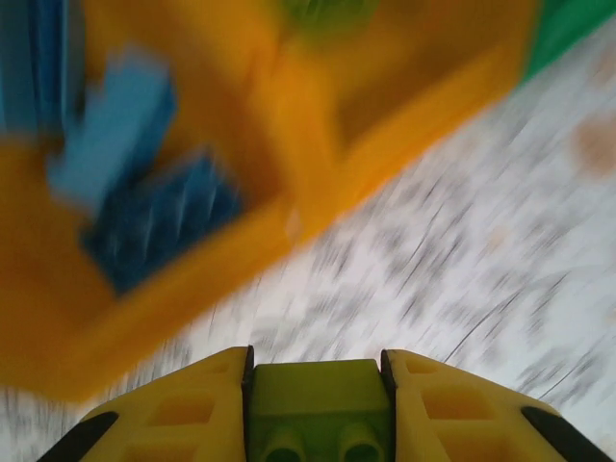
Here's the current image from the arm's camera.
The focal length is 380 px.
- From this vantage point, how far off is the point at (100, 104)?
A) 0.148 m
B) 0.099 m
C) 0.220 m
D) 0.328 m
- A
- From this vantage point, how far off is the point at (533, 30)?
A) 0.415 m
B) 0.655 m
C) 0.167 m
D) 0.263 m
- C
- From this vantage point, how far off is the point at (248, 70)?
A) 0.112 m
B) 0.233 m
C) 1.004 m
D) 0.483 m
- A
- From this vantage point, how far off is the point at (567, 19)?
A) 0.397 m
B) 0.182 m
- B
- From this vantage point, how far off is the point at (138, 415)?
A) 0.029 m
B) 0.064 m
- B
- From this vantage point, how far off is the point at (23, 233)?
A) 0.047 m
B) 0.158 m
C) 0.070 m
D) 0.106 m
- B
